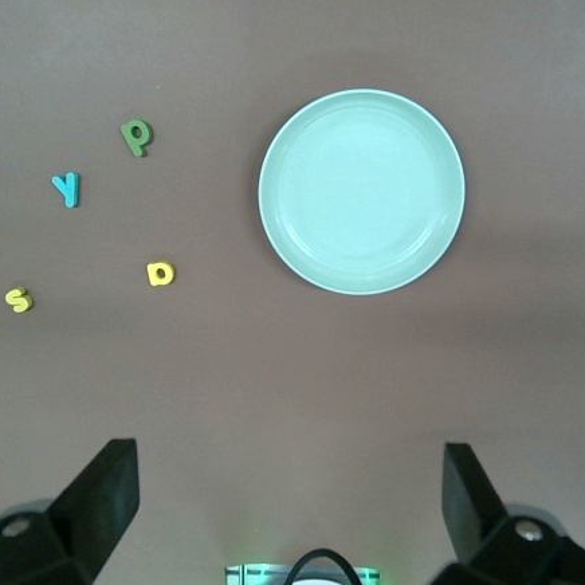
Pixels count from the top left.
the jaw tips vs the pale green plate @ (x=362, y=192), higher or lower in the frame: lower
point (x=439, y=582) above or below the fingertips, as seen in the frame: below
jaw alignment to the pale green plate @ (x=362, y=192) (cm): right: 4.8 and up: 9.0
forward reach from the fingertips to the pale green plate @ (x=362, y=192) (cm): 36.7
